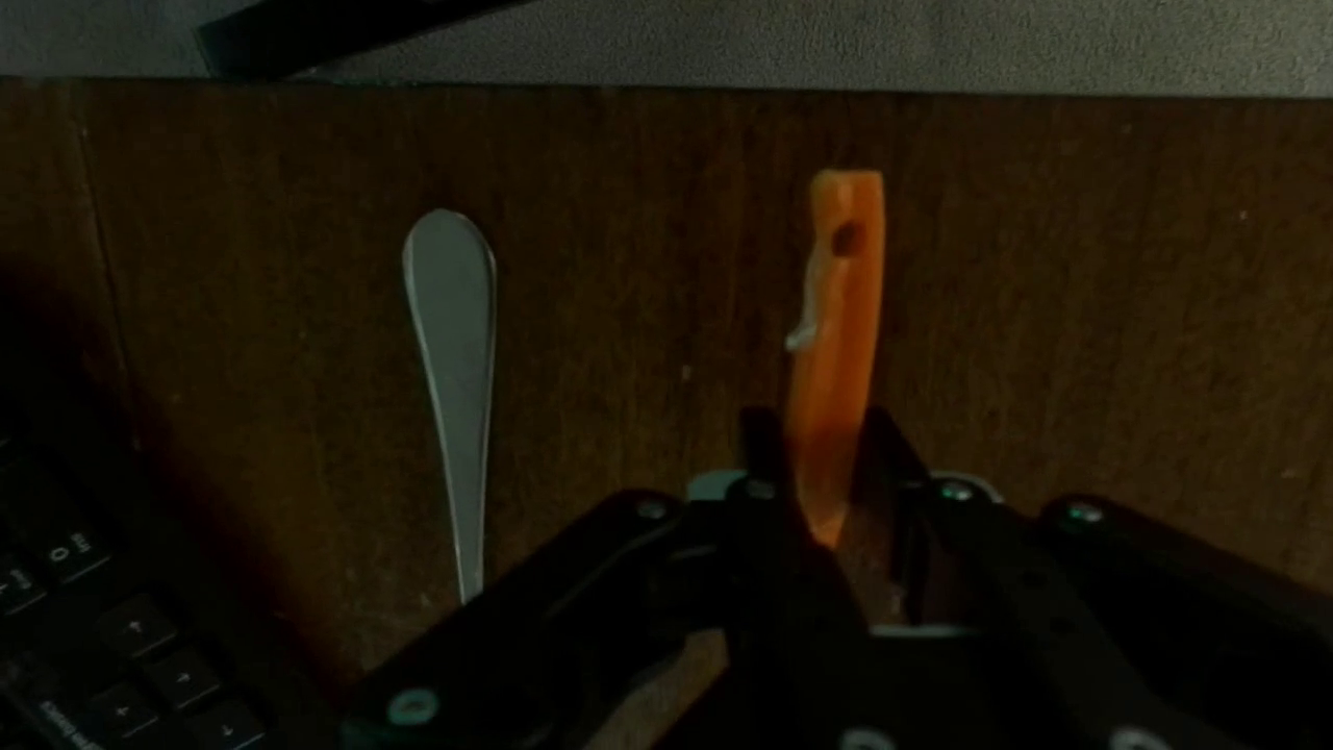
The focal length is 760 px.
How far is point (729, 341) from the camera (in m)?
0.197
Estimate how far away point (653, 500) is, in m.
0.121
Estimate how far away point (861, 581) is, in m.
0.217
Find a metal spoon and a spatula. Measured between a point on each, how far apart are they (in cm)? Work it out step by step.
Metal spoon: at (458, 333), depth ~ 19.8 cm
Spatula: at (847, 301), depth ~ 15.2 cm
Difference in the image plane ~ 9.0 cm
Depth difference = 19.8 - 15.2 = 4.6 cm
Total distance = sqrt(difference in the image plane**2 + depth difference**2) = sqrt(9.0**2 + 4.6**2) = 10.1 cm
